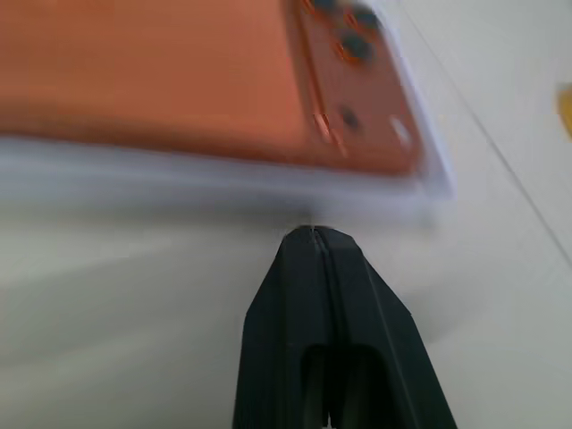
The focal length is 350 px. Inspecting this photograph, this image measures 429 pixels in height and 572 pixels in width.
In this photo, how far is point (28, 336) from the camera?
74mm

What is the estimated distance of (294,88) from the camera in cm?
11.5

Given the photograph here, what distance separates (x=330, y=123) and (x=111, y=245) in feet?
0.24

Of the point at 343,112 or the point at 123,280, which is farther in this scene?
the point at 343,112

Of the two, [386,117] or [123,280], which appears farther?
[386,117]

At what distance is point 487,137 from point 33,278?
20.8 cm

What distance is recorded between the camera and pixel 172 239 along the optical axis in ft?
0.31

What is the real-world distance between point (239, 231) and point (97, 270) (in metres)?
0.04

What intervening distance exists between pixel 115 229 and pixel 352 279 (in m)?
0.06

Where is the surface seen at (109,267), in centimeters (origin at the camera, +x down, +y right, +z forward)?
(1.3, -4.2, 8.5)

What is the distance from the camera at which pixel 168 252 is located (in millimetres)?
92

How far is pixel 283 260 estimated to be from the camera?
0.07 m

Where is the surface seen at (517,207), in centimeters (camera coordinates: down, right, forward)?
(-0.3, 11.6, 17.1)

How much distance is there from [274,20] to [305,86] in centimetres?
3.4

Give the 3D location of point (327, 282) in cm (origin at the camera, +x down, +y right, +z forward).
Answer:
(1.3, 0.9, 6.8)

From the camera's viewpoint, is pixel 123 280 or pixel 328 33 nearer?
pixel 123 280

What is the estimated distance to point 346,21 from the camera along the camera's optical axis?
0.471 feet

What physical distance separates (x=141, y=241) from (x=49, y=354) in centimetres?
3.1

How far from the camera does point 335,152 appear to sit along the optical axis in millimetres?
111

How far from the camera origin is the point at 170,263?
91 millimetres

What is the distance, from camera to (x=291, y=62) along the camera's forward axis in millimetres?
120
